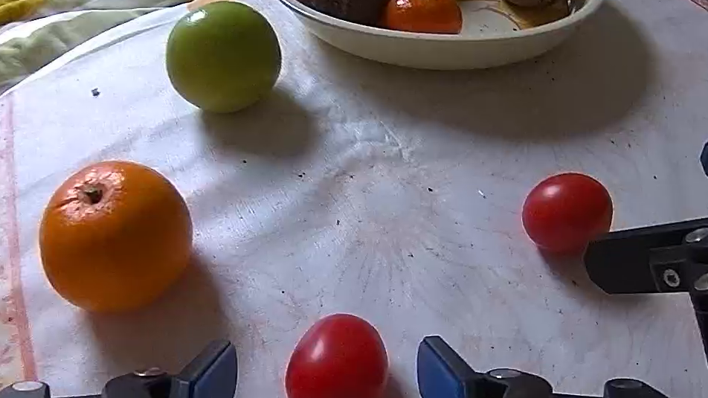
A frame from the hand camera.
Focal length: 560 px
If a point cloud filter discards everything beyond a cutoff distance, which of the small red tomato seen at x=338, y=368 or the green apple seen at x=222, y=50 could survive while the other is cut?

the small red tomato

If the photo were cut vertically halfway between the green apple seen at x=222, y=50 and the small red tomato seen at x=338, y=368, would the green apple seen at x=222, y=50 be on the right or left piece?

left

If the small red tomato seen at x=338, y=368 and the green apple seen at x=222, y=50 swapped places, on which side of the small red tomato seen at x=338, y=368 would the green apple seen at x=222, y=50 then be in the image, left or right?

right

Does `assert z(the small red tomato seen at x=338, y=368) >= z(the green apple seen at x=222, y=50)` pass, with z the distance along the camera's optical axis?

no

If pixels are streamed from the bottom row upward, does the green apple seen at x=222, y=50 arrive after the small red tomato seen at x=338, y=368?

yes

